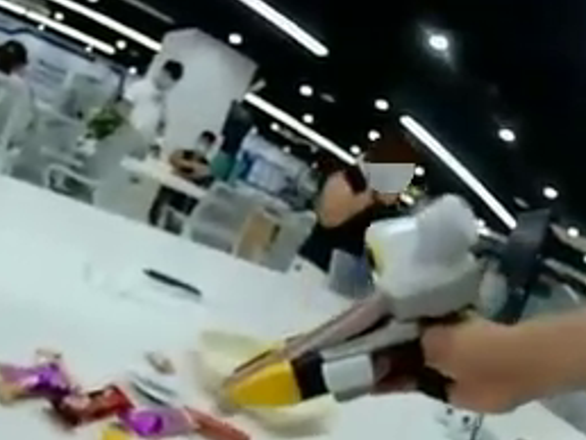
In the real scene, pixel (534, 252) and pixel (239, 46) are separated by 4.2 metres, point to point.
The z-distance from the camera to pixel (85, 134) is 2.8 metres.
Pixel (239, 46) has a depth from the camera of 5.4 metres.
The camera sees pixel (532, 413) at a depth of 1.4 metres.
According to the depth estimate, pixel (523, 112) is 4.2 metres from the camera.
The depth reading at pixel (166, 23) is 5.3 metres.
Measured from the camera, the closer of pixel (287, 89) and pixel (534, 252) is pixel (534, 252).
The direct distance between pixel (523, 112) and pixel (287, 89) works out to 2.6 metres.
